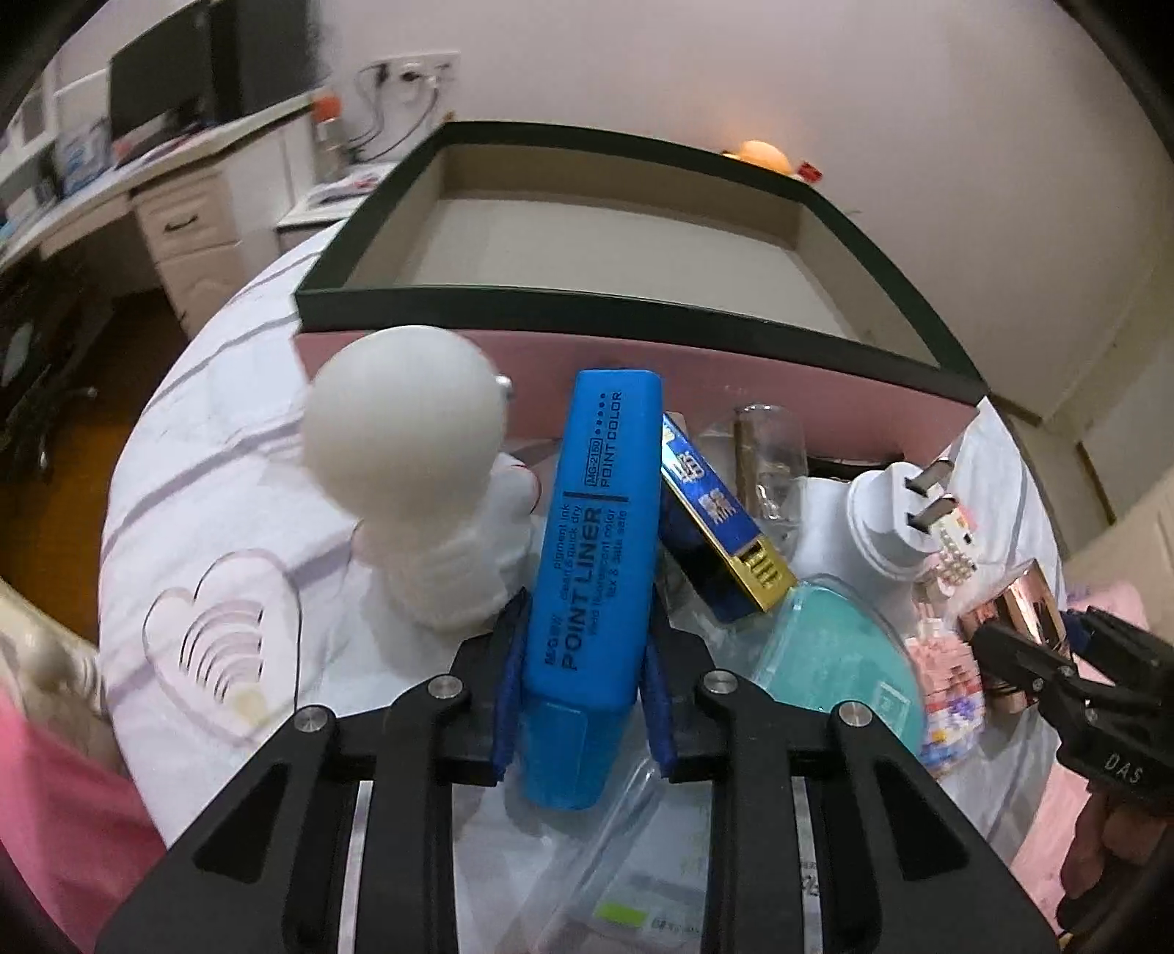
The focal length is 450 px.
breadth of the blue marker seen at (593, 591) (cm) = 2.3
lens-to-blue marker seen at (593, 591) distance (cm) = 8.8
